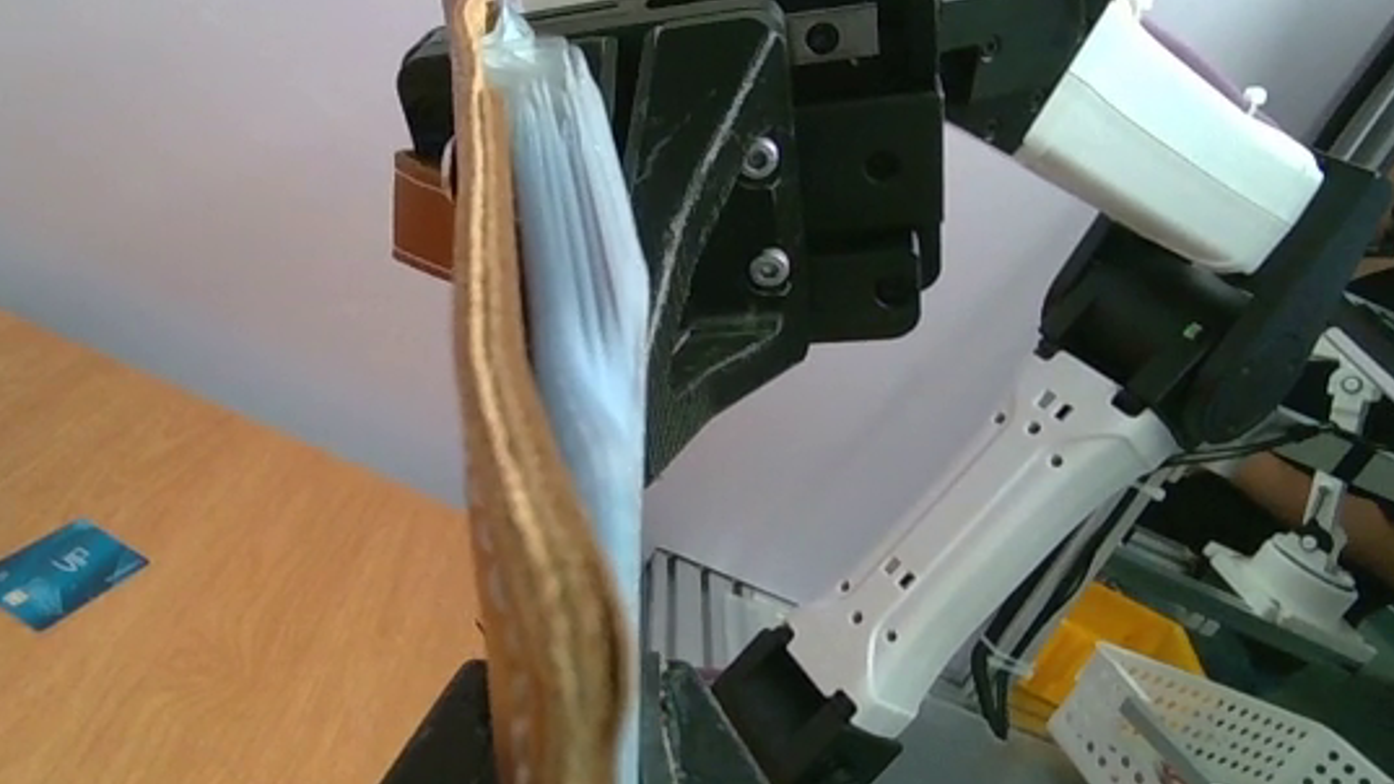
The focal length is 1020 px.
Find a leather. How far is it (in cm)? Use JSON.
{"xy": [556, 629], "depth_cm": 7.9}
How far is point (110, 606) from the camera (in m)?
0.555
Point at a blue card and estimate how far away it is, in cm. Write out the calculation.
Position in the image: (42, 582)
Edges: (1, 606), (117, 543)
Span in pixels = √((117 - 1)² + (606 - 543)²) = 132 px
Real span ≈ 7.6 cm
Distance from the camera = focal length × real span / span in pixels = 1020 × 7.6 / 132 = 58.7 cm
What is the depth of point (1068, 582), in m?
0.769
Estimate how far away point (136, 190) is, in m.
0.768
